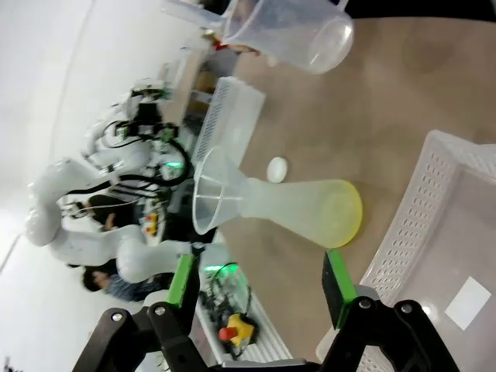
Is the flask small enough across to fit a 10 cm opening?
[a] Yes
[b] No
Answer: [a] Yes
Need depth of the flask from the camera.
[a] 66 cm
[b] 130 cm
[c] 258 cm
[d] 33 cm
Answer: [d] 33 cm
